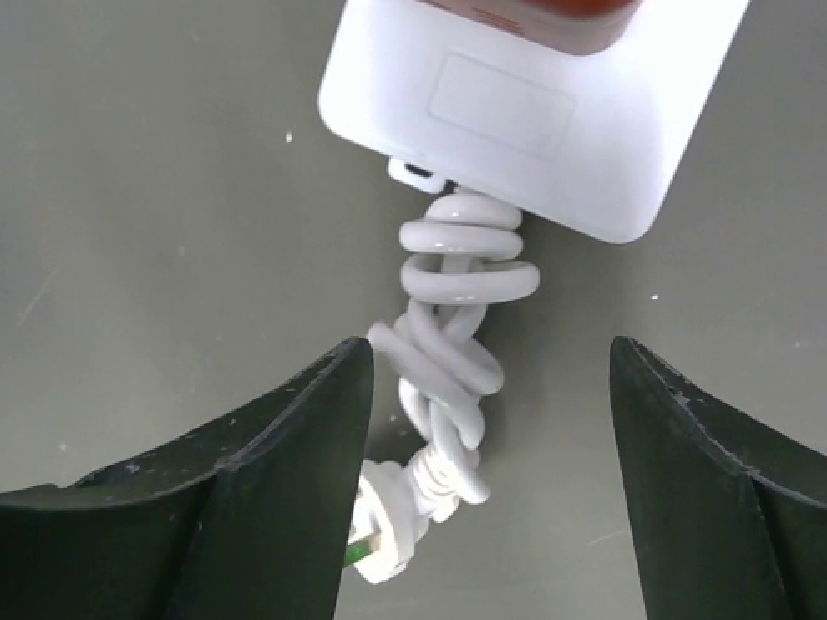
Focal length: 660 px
- If you kept only the pixel columns with index above width / 2, would the long white power strip at pixel <548, 107> still be visible?
Options: yes | no
- yes
- Which of the small white plug at pixel <381, 527> or the long white power strip at pixel <548, 107> could be slid right, as the camera sees it, without getting any closer to the other?
Options: the small white plug | the long white power strip
- the long white power strip
